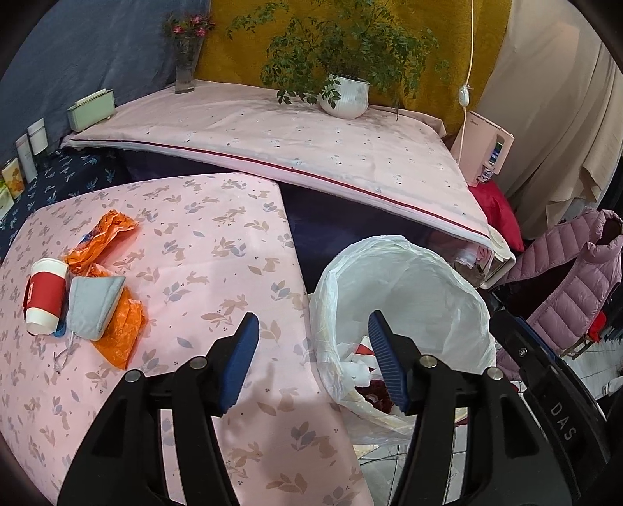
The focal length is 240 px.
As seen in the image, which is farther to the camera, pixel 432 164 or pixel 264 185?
pixel 432 164

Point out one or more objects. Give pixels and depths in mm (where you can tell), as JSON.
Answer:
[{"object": "thin bin liner", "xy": [436, 280], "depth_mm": 333}, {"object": "red-and-white paper cup", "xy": [45, 296]}, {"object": "orange plastic bag", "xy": [99, 242]}, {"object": "grey pouch", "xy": [92, 306]}, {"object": "bunny-print tablecloth", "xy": [218, 249], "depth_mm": 292}]

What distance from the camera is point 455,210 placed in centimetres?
39.2

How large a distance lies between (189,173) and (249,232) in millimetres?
274

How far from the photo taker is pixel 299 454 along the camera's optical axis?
152mm

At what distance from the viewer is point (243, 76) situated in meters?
0.88

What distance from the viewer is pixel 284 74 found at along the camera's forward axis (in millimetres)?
551

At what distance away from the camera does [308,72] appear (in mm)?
548

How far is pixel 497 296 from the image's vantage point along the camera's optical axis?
2.914 ft

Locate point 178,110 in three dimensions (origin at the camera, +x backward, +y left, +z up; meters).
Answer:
(-0.583, 0.429, 0.457)

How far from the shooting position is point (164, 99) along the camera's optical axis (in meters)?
0.69

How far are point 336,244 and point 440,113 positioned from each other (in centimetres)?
68.5

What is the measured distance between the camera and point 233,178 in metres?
0.41

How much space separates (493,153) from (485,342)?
0.67 m

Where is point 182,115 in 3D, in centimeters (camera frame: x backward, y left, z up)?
(-55.1, 38.8, 41.1)

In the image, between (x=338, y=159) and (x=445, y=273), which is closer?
(x=445, y=273)

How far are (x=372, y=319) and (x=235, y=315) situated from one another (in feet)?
0.55

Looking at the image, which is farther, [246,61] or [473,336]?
[246,61]
